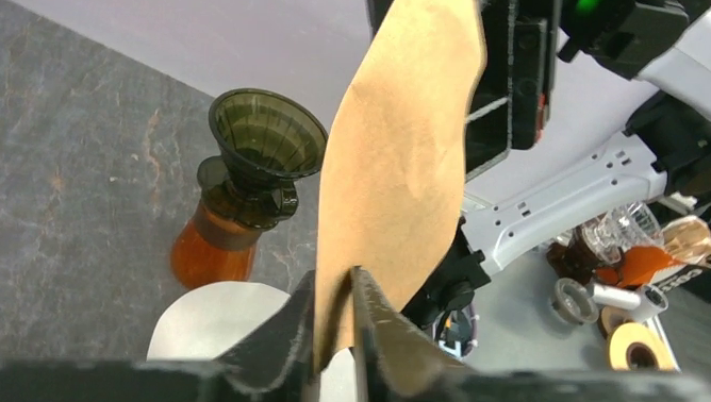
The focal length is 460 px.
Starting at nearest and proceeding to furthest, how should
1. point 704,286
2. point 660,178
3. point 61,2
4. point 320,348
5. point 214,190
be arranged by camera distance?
point 320,348
point 214,190
point 660,178
point 61,2
point 704,286

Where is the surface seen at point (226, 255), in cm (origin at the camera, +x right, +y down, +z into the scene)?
(-13.0, 5.5, 45.6)

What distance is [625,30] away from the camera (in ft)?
0.807

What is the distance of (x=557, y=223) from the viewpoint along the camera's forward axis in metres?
0.476

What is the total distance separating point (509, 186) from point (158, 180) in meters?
0.589

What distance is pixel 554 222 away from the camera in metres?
0.477

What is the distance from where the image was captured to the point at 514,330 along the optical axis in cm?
67.1

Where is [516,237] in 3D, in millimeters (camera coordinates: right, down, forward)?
(169, 39, 486)

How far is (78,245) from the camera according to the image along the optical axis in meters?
0.458

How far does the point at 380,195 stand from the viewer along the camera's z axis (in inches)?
5.35

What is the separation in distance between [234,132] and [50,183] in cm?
24.5

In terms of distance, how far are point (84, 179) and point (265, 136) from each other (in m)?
0.244

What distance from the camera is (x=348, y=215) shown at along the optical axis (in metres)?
0.130

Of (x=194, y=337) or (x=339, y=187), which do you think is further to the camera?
(x=194, y=337)

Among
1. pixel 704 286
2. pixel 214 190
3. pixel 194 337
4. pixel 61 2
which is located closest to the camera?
pixel 194 337

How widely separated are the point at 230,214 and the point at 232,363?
13.46 inches

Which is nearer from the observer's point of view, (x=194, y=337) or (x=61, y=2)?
(x=194, y=337)

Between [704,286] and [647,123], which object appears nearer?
[647,123]

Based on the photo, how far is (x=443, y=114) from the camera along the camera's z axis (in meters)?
0.141

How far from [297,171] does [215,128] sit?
2.84 inches

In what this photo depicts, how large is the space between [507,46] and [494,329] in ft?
1.830

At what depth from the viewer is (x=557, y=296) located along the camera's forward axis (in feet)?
2.419

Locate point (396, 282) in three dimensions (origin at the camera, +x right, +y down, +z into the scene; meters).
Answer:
(0.014, 0.028, 0.158)
